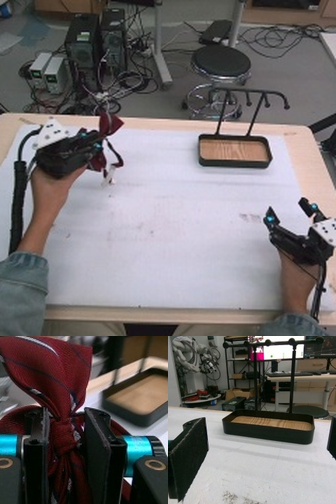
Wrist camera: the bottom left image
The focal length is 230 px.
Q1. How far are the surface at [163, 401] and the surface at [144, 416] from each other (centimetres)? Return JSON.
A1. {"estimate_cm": 9.9}

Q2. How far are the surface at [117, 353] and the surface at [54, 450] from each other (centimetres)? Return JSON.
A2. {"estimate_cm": 142.6}

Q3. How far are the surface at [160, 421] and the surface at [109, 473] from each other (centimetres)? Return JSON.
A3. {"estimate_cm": 36.4}

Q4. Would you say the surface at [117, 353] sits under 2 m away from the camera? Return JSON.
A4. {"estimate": true}

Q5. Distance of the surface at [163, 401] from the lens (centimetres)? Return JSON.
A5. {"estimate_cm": 45.7}

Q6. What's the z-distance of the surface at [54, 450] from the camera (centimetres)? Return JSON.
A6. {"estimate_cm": 9.8}

